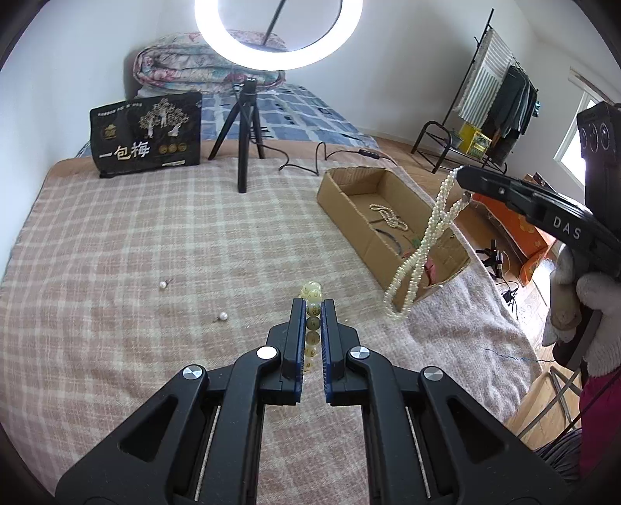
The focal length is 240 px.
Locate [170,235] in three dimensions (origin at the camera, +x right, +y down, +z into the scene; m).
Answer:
(-0.199, -0.013, 0.296)

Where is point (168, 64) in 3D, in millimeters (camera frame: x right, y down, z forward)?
(-607, -768, 659)

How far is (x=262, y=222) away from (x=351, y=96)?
1705mm

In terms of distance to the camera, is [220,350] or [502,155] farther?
[502,155]

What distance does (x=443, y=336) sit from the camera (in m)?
0.300

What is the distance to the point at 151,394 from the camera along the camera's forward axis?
0.161 m

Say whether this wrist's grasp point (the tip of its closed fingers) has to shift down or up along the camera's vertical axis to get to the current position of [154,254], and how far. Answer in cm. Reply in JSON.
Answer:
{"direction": "up", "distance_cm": 2.2}

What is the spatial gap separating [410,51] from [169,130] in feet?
6.420

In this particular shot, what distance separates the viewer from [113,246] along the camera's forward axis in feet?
0.825

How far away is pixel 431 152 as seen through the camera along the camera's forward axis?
2093 mm

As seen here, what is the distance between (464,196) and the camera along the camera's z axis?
0.160 metres

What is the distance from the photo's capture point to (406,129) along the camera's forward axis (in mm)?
1957

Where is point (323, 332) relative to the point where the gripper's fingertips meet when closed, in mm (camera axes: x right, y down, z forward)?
(5, 0, -39)

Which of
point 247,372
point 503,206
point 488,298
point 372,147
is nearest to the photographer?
point 247,372

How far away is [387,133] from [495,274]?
154.3 centimetres

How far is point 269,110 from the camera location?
815mm

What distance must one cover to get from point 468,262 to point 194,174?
515 millimetres

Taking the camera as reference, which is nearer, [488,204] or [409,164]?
[488,204]

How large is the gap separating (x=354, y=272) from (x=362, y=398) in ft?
0.917

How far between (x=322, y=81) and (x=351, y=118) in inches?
16.69

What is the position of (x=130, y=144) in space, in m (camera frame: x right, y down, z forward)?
(-0.338, -0.189, 0.324)

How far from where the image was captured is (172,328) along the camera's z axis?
0.218 meters

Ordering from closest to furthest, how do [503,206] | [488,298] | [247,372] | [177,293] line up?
[247,372] < [177,293] < [488,298] < [503,206]

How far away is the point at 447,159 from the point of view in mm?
2093

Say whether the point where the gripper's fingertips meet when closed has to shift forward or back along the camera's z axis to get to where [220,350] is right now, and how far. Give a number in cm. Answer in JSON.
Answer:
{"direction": "forward", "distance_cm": 8.9}

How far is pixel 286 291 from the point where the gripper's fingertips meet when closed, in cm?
16.5
